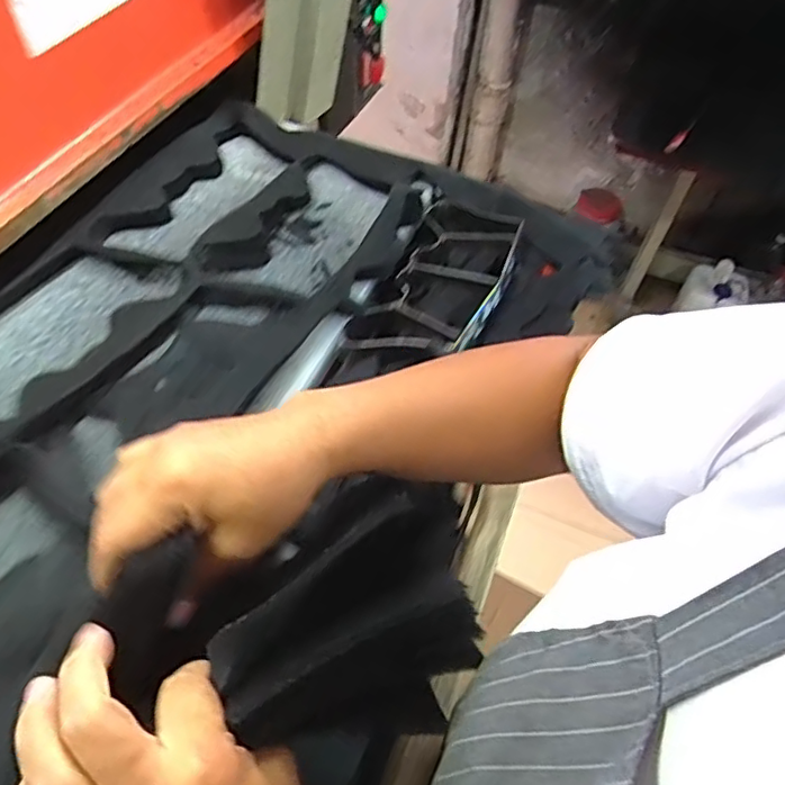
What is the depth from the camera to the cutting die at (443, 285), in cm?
75.3
